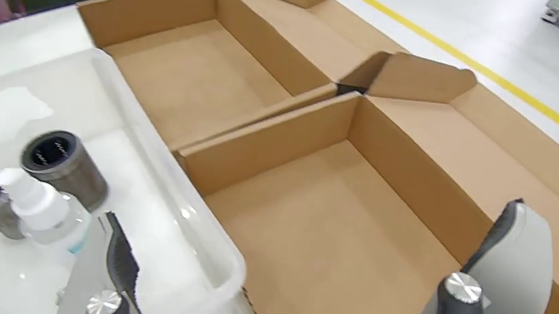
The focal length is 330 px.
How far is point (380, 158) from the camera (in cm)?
38.3
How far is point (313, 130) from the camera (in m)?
0.373
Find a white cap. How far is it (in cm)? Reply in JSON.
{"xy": [35, 201], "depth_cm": 20.3}
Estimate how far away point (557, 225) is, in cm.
34.1
